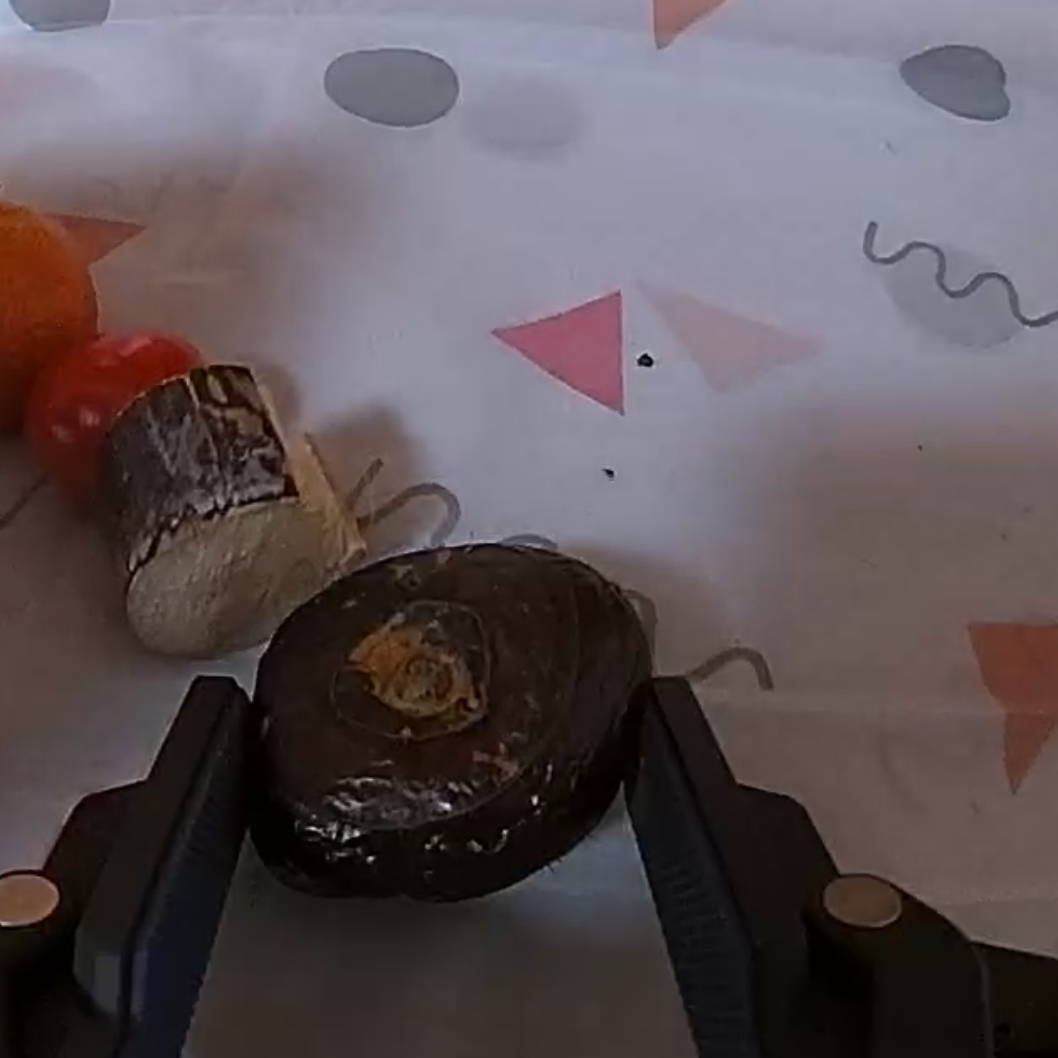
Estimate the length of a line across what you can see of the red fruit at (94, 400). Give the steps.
Physical span ≈ 2.6 cm
Endpoints: (42, 468), (150, 330)
Span in pixels = √((150 − 42)² + (468 − 330)²) = 175 px
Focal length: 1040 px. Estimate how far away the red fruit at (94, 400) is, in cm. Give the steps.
Distance from the camera = focal length × physical span ÷ span in pixels = 1040 × 2.6 ÷ 175 = 15.5 cm
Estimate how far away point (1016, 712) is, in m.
0.13
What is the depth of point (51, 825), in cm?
12.1
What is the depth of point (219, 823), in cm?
9.7
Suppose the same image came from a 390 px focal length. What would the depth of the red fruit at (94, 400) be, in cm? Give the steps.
Distance from the camera = focal length × physical span ÷ span in pixels = 390 × 2.6 ÷ 175 = 5.8 cm
